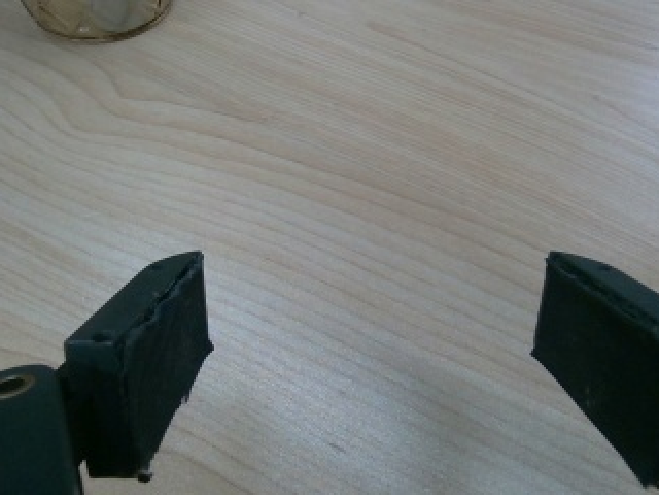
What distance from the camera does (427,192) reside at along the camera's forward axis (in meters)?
0.174

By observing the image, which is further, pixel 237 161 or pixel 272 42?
pixel 272 42

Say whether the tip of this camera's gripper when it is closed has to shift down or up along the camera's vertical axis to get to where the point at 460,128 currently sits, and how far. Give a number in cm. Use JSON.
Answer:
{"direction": "up", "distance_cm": 5.8}

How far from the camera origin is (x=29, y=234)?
158mm

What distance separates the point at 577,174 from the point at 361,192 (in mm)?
91

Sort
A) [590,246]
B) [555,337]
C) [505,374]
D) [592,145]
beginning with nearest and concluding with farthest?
[555,337]
[505,374]
[590,246]
[592,145]

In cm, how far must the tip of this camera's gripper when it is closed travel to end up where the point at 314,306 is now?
4.0

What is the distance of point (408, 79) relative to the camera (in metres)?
0.211

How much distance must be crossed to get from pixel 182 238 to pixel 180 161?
37 millimetres

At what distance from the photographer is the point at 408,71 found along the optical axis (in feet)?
0.702

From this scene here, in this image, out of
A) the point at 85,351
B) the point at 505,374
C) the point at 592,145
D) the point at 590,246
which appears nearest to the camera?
the point at 85,351

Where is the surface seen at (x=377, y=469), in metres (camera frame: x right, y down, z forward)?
(0.013, 0.061, 0.122)

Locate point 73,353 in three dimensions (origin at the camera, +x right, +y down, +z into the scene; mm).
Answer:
(-37, 15, 64)

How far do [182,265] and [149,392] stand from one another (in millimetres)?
26

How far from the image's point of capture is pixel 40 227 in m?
0.160

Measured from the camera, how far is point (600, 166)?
0.185 metres

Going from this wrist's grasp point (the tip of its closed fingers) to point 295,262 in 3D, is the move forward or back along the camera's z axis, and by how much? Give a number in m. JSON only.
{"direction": "forward", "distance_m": 0.043}

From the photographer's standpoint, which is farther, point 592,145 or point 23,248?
point 592,145

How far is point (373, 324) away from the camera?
145 millimetres

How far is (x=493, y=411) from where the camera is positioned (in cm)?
13.1

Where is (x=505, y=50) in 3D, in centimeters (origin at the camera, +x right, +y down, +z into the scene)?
(8.9, -10.0, 22.5)

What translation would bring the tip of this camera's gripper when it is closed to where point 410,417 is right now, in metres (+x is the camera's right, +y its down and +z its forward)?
(0.014, 0.043, 0.017)

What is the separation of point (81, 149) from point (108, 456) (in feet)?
0.487

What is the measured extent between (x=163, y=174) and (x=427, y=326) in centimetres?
11.4

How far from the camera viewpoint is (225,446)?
0.124 metres
